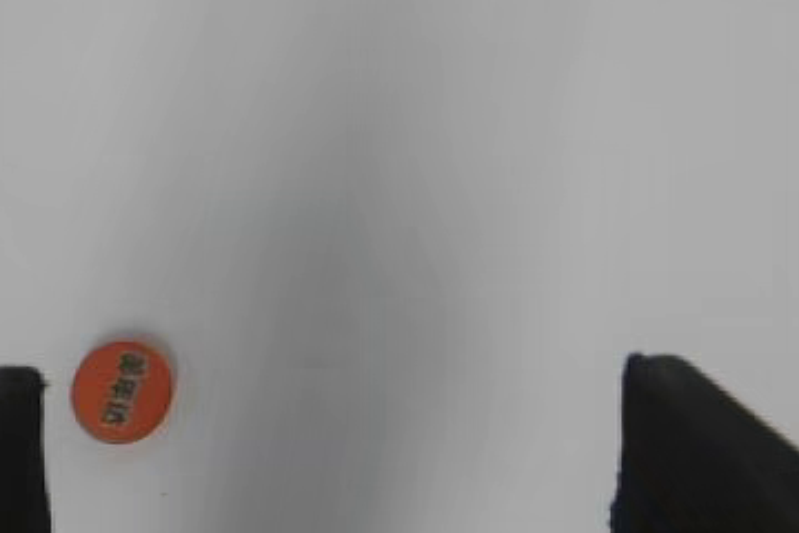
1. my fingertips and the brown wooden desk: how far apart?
I can't spot any brown wooden desk.
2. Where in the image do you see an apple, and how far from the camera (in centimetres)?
The camera can't see the apple from here.
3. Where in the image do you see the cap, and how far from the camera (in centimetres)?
(123, 387), 29.7cm
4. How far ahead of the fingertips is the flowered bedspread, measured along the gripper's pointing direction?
I don't see any flowered bedspread in this image.
